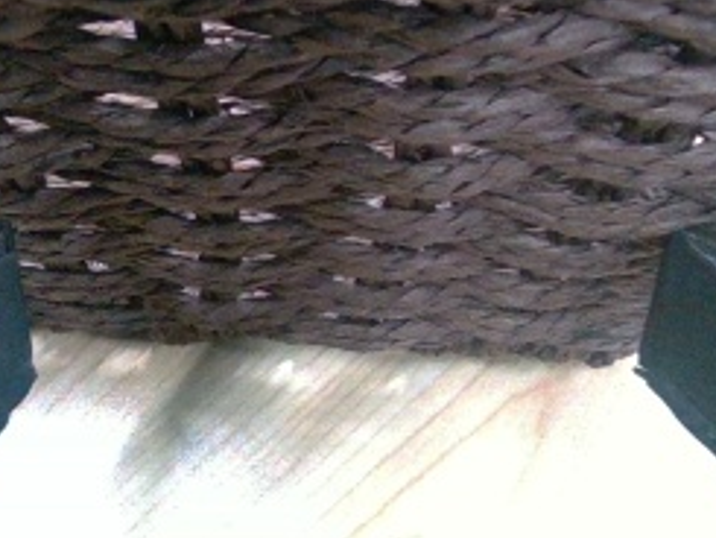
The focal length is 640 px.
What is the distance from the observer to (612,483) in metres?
0.128

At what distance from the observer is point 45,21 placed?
57 mm

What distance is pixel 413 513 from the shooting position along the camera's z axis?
0.121 m

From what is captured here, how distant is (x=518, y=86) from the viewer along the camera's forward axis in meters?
0.069

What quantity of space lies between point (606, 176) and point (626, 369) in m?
0.070

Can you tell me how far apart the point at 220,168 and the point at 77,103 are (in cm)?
2.0

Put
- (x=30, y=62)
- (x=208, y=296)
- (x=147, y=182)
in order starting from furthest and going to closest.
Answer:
(x=208, y=296) → (x=147, y=182) → (x=30, y=62)

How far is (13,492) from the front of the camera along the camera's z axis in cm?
11.5

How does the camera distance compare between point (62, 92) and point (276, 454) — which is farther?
point (276, 454)

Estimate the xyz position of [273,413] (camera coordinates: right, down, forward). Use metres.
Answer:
(-0.017, 0.029, 0.127)

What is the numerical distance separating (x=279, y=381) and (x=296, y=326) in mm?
16

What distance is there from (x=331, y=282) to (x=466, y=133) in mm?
42

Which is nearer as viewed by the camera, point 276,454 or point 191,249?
point 191,249

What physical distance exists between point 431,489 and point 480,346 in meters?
0.029

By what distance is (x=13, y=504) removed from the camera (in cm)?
11.4

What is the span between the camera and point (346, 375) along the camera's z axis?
13.2 centimetres

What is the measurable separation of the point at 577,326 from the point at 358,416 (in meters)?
0.045

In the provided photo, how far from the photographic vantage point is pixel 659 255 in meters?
0.090

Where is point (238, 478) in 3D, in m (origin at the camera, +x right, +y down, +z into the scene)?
(-0.023, 0.040, 0.120)

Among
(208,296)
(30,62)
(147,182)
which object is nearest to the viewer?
(30,62)

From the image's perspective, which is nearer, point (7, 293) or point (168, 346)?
point (7, 293)

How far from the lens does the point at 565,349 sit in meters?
0.124

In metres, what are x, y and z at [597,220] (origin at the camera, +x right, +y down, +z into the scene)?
(0.031, -0.006, 0.086)
